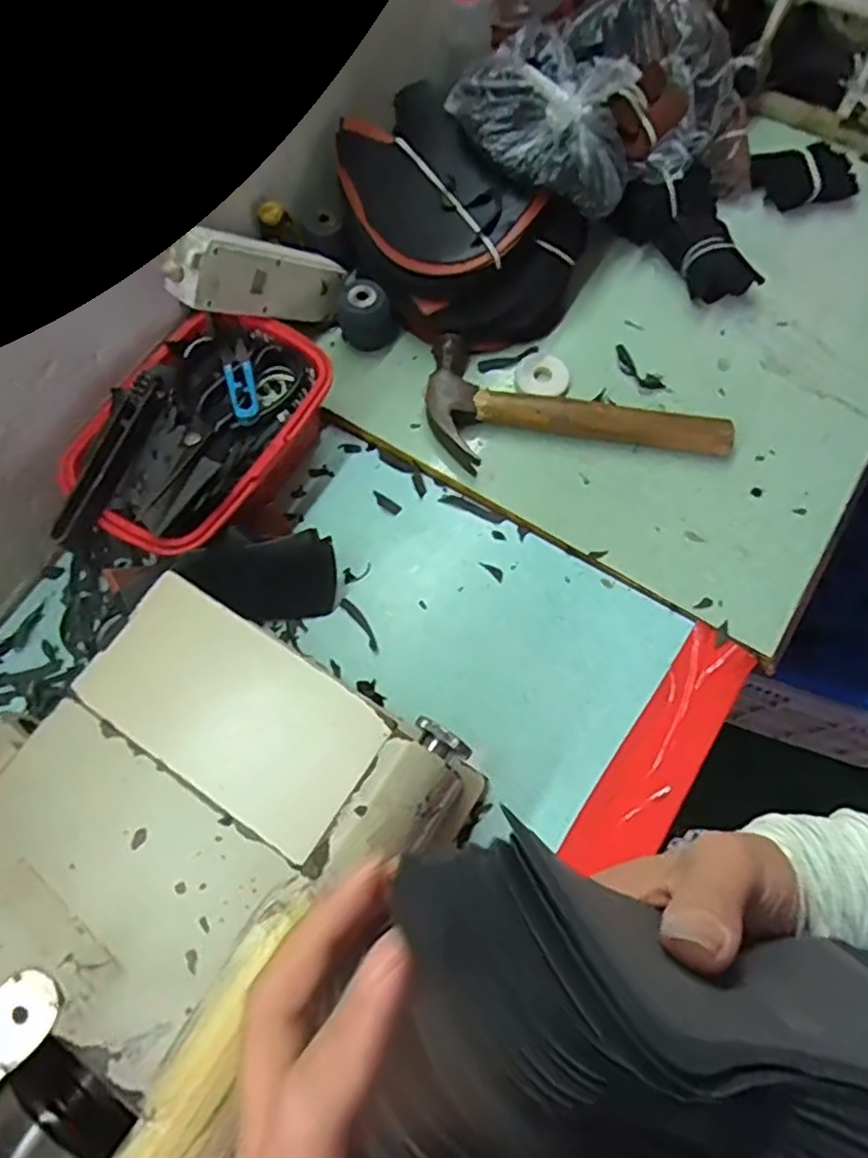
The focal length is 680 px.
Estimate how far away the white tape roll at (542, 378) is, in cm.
62.8
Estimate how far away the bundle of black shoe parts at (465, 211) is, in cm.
62.8
